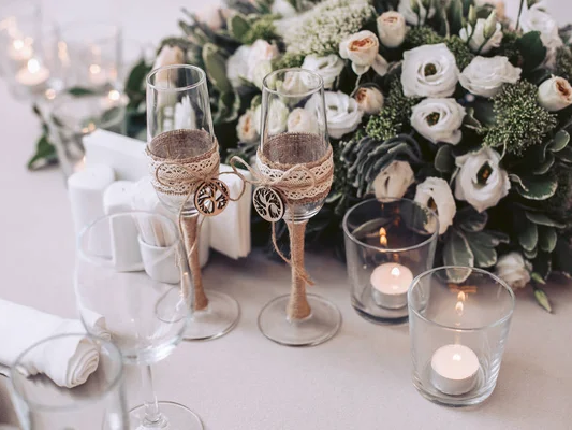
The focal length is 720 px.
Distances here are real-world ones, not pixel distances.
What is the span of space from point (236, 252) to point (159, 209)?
5.3 inches

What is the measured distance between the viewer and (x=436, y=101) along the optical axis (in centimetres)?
98

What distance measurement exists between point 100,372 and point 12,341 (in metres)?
0.20

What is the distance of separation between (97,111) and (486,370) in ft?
3.11

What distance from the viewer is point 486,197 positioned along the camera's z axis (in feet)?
3.18

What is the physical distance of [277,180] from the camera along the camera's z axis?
843 millimetres

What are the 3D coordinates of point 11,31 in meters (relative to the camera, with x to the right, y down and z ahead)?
(-0.62, -0.41, 1.63)

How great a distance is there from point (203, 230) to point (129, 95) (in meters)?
0.45

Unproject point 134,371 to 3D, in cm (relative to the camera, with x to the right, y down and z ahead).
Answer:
(-19, 20, 90)

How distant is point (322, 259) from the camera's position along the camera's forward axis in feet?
3.67

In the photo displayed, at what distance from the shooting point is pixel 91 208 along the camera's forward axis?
42.7 inches

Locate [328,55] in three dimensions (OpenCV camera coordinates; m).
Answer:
(0.06, -0.23, 1.04)

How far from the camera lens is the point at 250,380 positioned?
90 cm

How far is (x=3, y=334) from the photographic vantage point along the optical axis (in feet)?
2.86

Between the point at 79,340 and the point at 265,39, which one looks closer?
the point at 79,340

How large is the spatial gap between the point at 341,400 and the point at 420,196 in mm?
317

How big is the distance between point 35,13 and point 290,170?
109 centimetres

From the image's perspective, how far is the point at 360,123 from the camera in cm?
103

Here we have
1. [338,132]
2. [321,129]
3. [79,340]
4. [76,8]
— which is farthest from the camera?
[76,8]

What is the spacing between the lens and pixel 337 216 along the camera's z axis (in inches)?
42.8

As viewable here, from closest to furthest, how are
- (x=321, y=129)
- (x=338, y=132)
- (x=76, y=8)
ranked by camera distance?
1. (x=321, y=129)
2. (x=338, y=132)
3. (x=76, y=8)

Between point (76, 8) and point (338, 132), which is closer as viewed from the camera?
point (338, 132)
